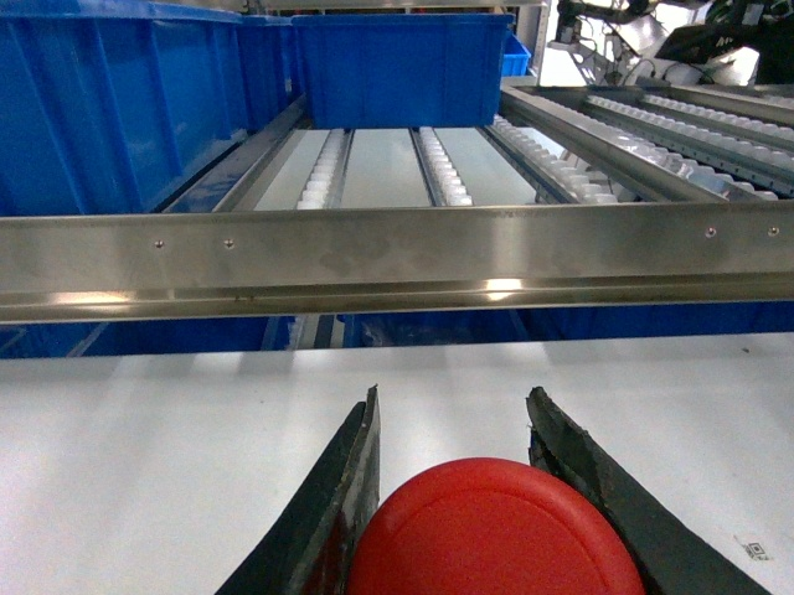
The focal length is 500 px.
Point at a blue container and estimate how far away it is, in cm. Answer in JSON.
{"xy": [434, 71], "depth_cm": 83.5}
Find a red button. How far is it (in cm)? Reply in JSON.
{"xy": [478, 526], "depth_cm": 6.4}
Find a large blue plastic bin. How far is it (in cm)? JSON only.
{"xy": [122, 98], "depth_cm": 40.6}
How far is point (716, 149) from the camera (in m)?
0.801
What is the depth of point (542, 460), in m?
0.084
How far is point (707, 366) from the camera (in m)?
0.520
